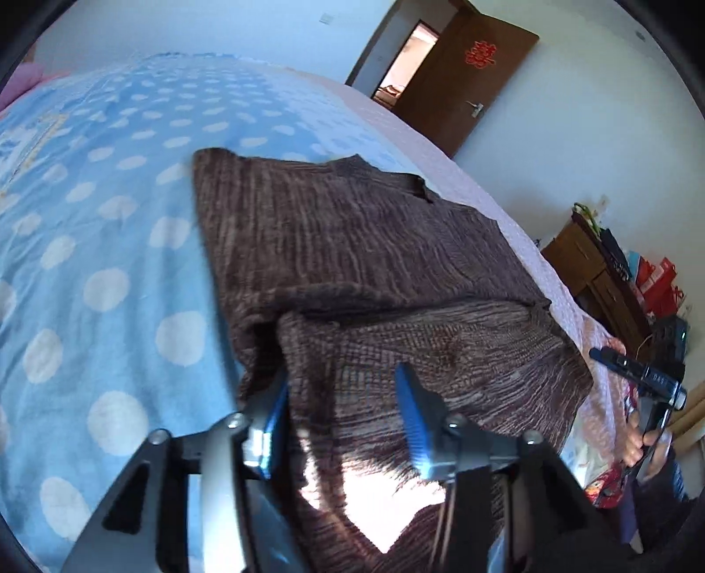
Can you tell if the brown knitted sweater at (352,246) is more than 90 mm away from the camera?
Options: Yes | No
Yes
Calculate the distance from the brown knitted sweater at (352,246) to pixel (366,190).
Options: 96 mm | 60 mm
96 mm
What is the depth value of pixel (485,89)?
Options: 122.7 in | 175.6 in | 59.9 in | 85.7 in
59.9 in
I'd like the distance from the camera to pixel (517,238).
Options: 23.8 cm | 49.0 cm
49.0 cm
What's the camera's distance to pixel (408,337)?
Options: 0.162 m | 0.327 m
0.162 m
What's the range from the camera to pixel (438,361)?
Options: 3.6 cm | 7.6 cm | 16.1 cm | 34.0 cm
16.1 cm
